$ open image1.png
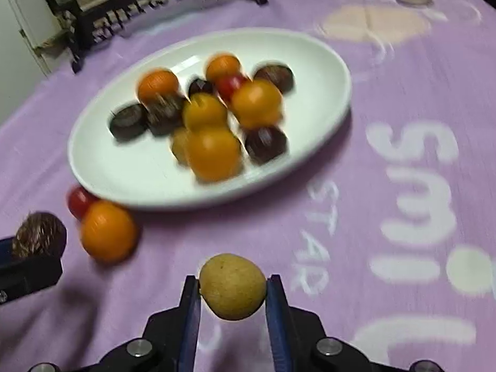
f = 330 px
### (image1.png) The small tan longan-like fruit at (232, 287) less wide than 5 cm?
yes

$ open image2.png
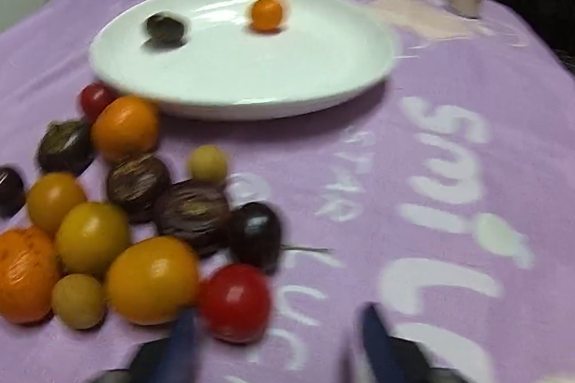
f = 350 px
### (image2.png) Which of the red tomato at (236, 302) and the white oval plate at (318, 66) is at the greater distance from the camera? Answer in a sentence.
Ranking the red tomato at (236, 302) and the white oval plate at (318, 66) by depth, the farther comes out as the white oval plate.

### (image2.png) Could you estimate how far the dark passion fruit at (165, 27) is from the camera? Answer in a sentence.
The dark passion fruit at (165, 27) is at a depth of 25.9 cm.

